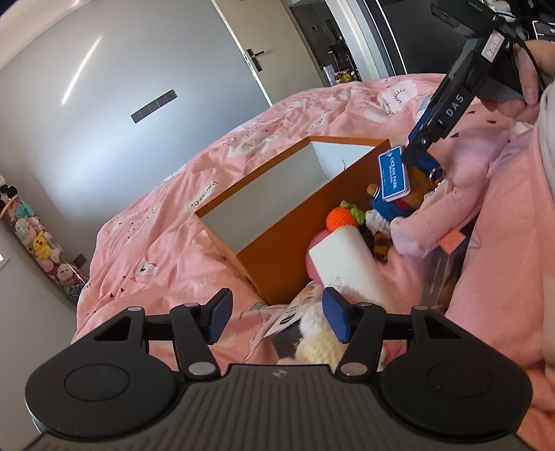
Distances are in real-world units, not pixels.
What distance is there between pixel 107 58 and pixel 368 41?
230.8cm

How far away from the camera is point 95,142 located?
66.20 inches

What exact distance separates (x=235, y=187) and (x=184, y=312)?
40.8cm

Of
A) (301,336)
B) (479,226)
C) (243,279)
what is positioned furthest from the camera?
(243,279)

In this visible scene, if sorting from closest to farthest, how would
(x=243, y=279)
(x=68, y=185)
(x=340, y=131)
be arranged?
(x=243, y=279) → (x=340, y=131) → (x=68, y=185)

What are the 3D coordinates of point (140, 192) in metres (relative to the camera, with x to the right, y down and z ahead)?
(-1.208, -0.351, 2.015)

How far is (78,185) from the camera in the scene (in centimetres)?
169.3

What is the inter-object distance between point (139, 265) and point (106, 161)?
5.672ft

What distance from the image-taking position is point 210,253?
478mm

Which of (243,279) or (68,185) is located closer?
(243,279)

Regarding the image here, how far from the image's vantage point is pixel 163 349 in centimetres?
31.4

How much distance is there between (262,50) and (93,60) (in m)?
1.595

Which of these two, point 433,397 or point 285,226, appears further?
point 285,226

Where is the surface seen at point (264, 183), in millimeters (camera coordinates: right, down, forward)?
(-30, -98, 515)

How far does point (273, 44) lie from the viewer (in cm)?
209.1

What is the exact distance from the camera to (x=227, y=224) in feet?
1.642

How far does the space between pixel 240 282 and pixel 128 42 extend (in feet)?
7.908

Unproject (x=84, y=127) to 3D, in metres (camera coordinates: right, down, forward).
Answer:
(-1.628, -0.879, 1.587)

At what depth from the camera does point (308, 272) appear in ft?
1.094

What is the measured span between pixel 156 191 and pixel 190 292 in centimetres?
103.4

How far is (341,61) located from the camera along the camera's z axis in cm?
411.1

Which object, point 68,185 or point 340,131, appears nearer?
point 340,131

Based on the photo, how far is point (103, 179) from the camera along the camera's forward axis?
1.803m
